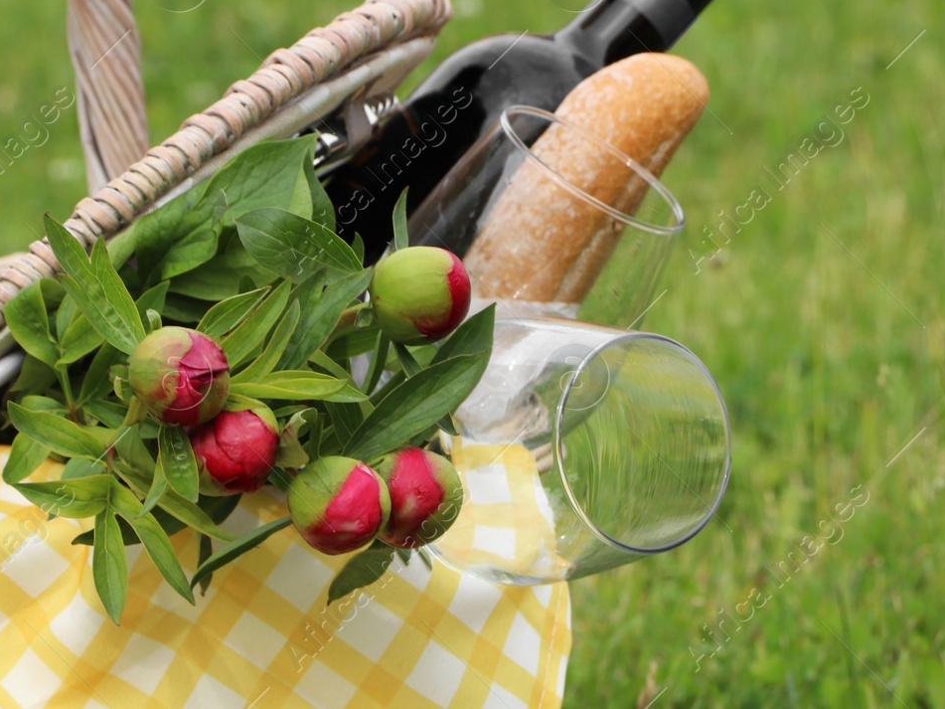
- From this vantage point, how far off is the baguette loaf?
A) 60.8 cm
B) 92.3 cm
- B)
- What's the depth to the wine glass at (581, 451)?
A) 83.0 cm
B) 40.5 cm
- A)
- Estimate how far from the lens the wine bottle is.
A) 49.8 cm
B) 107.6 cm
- B)
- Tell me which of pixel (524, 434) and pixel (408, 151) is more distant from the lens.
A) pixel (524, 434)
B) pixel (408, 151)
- B)
